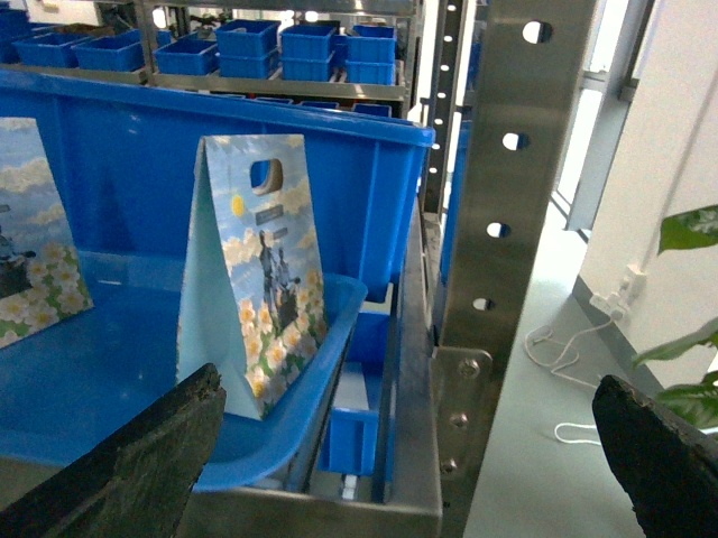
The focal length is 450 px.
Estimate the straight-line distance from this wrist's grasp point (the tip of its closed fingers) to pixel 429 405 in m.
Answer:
0.156

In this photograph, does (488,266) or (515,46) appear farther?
(488,266)

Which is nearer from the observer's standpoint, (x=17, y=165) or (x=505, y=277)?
(x=505, y=277)

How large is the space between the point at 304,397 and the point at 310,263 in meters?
0.119

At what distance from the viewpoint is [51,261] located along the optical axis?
1.124 feet

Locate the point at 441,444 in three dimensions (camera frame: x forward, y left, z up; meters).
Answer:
(0.329, -0.053, -0.122)

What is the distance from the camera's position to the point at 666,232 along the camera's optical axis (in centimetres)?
84.5

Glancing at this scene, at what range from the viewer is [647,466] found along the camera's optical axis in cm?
8.1

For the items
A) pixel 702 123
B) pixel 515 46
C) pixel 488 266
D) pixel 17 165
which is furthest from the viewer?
pixel 702 123

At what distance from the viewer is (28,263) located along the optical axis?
32.8cm

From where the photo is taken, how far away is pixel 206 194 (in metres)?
0.216

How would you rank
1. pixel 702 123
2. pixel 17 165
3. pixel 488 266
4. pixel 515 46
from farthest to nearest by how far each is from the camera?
pixel 702 123, pixel 17 165, pixel 488 266, pixel 515 46

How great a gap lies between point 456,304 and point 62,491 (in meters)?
0.233

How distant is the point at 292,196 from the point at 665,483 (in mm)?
263

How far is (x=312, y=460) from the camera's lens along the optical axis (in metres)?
0.251

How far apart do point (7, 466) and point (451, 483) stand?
0.279 meters

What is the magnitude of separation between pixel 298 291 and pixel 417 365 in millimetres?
97

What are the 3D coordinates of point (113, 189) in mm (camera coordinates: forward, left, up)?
(415, 238, 83)

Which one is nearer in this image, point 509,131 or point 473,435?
point 509,131

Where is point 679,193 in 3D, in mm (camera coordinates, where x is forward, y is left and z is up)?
(1249, -868, 239)

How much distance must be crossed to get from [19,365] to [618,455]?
0.353 m

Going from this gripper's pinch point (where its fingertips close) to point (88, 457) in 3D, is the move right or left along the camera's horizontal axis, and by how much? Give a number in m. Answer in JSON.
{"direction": "left", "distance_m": 0.053}

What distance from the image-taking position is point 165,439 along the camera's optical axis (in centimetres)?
7.6

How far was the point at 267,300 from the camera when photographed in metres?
0.268

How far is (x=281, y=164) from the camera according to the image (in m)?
0.286

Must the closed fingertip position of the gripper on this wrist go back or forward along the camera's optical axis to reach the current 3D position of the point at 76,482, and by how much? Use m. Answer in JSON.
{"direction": "back", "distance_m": 0.036}

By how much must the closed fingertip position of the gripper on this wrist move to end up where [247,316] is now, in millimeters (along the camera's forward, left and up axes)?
(139, 74, 2)
